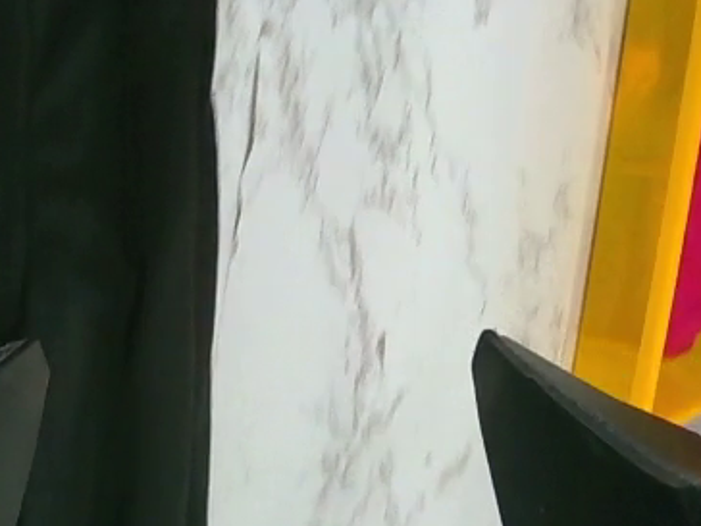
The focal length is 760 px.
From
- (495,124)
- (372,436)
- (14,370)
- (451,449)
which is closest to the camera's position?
(14,370)

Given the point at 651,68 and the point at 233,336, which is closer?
the point at 233,336

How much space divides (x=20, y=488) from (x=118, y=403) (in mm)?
151

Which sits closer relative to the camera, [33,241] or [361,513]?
[33,241]

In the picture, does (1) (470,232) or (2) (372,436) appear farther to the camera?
(1) (470,232)

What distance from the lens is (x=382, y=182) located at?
1.267ft

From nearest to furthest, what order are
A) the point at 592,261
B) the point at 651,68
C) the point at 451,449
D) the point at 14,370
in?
1. the point at 14,370
2. the point at 451,449
3. the point at 651,68
4. the point at 592,261

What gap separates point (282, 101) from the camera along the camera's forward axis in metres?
0.328

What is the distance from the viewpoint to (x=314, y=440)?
1.268 ft

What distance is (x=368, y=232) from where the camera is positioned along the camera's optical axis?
386 millimetres

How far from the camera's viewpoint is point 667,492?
3.22 inches

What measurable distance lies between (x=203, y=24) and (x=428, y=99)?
0.514ft

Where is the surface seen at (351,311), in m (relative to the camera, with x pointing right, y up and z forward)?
(0.000, -0.024, 0.388)

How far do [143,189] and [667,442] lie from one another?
21.3cm

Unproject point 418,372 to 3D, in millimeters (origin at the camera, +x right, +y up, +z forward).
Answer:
(38, -63, 441)

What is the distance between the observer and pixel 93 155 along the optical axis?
0.254 metres

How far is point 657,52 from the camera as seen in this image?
0.519 metres

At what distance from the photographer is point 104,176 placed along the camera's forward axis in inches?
10.16

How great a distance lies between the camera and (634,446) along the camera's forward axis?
0.305 feet

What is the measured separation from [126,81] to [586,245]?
0.394 metres

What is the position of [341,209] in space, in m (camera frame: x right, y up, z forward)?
(-0.005, 0.026, 0.368)

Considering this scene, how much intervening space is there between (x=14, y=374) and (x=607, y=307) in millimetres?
492

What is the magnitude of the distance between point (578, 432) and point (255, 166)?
0.240m
